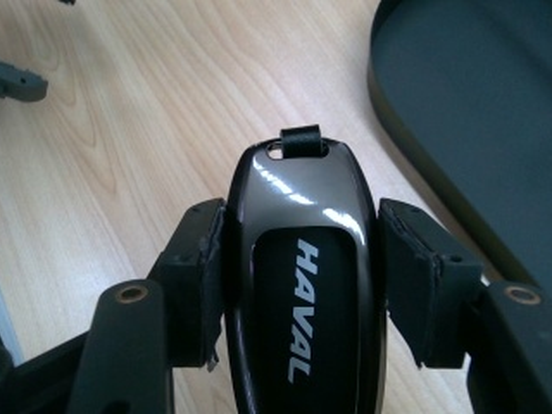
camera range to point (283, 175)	9.5 cm.
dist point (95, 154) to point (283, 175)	20.7 cm.
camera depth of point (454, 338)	7.3 cm.
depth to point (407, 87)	23.2 cm.
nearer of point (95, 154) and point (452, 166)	Point (452, 166).
